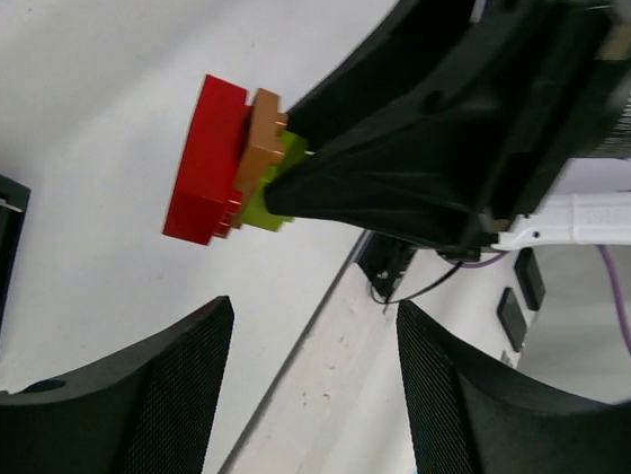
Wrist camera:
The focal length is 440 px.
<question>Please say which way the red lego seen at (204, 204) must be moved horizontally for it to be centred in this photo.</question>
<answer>right</answer>
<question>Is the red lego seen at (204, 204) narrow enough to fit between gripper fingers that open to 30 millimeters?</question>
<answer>Yes.</answer>
